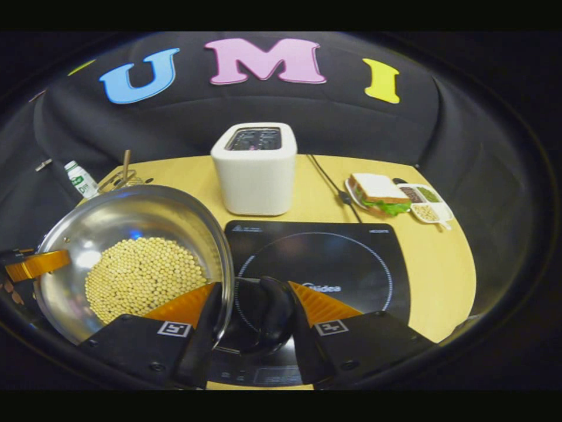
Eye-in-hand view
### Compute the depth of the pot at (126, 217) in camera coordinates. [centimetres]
16.9

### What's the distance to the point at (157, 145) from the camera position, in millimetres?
547

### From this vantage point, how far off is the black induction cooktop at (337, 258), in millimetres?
216

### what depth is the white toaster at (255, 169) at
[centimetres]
23.1

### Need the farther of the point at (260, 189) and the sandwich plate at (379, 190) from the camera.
sandwich plate at (379, 190)

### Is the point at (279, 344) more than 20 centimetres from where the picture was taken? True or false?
False

